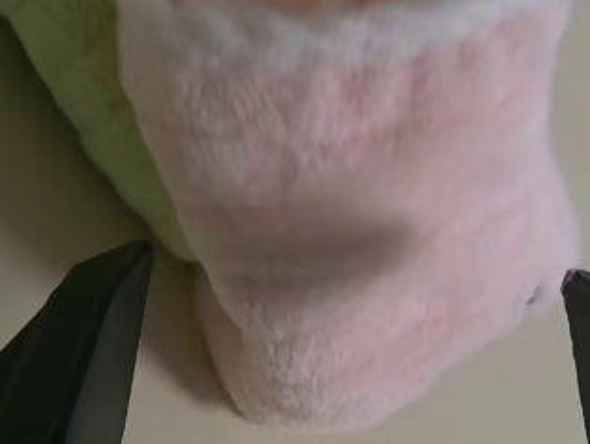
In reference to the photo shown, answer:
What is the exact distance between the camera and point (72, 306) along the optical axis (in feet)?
0.318

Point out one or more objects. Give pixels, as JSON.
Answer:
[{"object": "towel", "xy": [358, 182]}]

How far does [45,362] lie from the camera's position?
0.283 ft

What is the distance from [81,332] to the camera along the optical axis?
9.1 centimetres

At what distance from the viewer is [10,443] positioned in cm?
7.4
